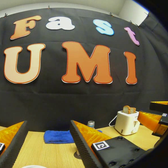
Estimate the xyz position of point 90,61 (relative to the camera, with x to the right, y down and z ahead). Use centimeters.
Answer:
(5.3, -16.9, 60.2)

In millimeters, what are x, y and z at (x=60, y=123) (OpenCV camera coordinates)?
(-140, 300, 543)

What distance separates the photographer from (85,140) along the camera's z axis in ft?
0.28

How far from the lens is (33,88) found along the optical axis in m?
0.50

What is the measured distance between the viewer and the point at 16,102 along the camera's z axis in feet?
1.47

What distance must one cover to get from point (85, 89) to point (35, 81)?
12.80 inches

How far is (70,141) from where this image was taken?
418 mm

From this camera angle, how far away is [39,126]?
1.629 ft

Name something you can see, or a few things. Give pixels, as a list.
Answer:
- white toaster [126, 122]

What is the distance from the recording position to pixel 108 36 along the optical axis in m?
0.72

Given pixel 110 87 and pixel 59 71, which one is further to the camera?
pixel 110 87

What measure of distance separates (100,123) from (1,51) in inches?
39.07

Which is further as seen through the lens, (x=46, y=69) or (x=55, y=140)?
(x=46, y=69)

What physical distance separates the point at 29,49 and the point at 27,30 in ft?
0.74

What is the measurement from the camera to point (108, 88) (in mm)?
655

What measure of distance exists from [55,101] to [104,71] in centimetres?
40.7

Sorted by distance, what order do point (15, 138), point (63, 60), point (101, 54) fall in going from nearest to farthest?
point (15, 138) → point (63, 60) → point (101, 54)

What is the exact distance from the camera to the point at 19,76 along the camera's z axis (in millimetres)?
468
